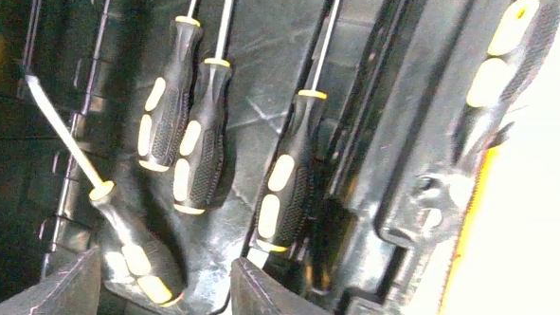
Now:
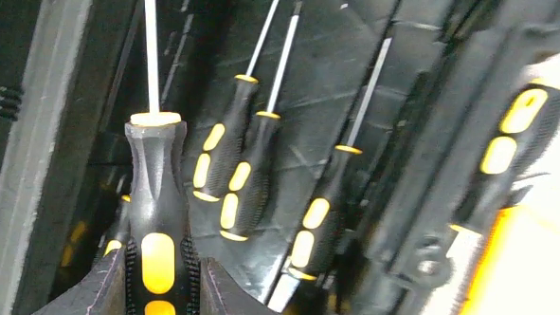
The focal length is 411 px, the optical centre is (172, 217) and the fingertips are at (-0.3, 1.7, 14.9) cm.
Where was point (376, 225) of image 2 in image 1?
[356, 175]
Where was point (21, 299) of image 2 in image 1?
out of view
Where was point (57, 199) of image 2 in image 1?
out of view
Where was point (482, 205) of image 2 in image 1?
[470, 145]
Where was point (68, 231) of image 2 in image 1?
out of view
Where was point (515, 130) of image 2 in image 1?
[504, 50]
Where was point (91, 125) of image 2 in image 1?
out of view
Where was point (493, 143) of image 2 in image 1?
[481, 69]
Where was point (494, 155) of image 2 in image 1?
[481, 84]
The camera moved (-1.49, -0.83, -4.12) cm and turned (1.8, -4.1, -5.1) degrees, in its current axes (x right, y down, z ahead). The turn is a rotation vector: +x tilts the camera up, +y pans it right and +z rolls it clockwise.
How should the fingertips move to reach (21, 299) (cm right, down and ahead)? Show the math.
Same point in image 1: out of view, so can't triangulate
Estimated depth: about 19.5 cm
Right of the camera = (x - centre x) * depth / focal length = (21 - 172) * 19.5 / 411 = -7.2 cm
Down from the camera = (y - centre y) * depth / focal length = (299 - 217) * 19.5 / 411 = 3.9 cm
From the fingertips = (right, down, depth) - fingertips = (-7.2, 3.9, 19.5) - (-0.3, 1.7, 14.9) = (-6.9, 2.2, 4.6) cm
Between the fingers? no
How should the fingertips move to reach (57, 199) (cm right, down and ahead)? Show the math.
Same point in image 1: out of view, so can't triangulate
Estimated depth: about 18.5 cm
Right of the camera = (x - centre x) * depth / focal length = (57 - 172) * 18.5 / 411 = -5.2 cm
Down from the camera = (y - centre y) * depth / focal length = (199 - 217) * 18.5 / 411 = -0.8 cm
From the fingertips = (right, down, depth) - fingertips = (-5.2, -0.8, 18.5) - (-0.3, 1.7, 14.9) = (-4.9, -2.5, 3.6) cm
Between the fingers? no
